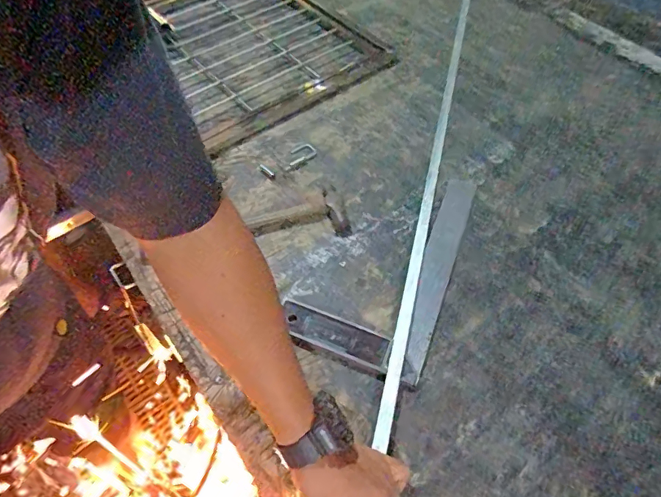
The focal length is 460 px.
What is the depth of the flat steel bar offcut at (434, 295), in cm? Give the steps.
Edges: (464, 180), (402, 383)
Physical span: about 29.1 cm
Span in the image = sqrt((464 - 402)^2 + (383 - 180)^2) = 212 px
Depth = focal length * physical span / span in the image = 460 * 29.1 / 212 = 63.1 cm
